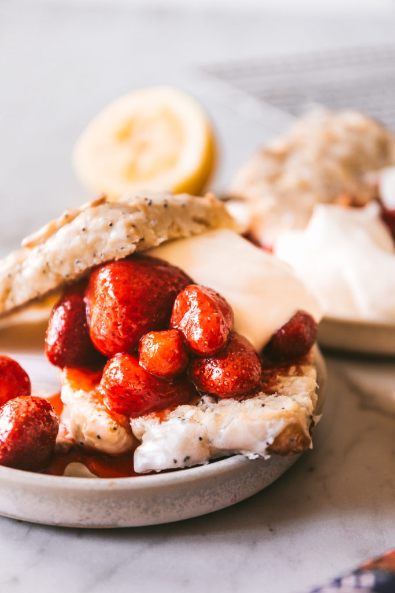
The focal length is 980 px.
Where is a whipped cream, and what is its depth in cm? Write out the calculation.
Location: (243, 281)
Opposite edges: (176, 240), (317, 321)
Size in pixels = √((317 - 176)² + (321 - 240)²) = 163 px
Physical size ≈ 5.0 cm
Distance from the camera = focal length · physical size / size in pixels = 980 · 5.0 / 163 = 30.1 cm
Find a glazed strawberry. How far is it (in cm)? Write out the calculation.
Location: (130, 302)
Opposite edges: (92, 340), (170, 265)
Size in pixels = √((170 - 92)² + (340 - 265)²) = 108 px
Physical size ≈ 3.1 cm
Distance from the camera = focal length · physical size / size in pixels = 980 · 3.1 / 108 = 28.1 cm
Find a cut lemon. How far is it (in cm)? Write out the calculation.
Location: (146, 145)
Opposite edges: (73, 158), (213, 131)
Size in pixels = √((213 - 73)² + (158 - 131)²) = 143 px
Physical size ≈ 6.9 cm
Distance from the camera = focal length · physical size / size in pixels = 980 · 6.9 / 143 = 47.3 cm
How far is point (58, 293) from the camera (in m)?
0.30
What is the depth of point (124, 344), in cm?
27.7
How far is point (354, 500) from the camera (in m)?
0.28
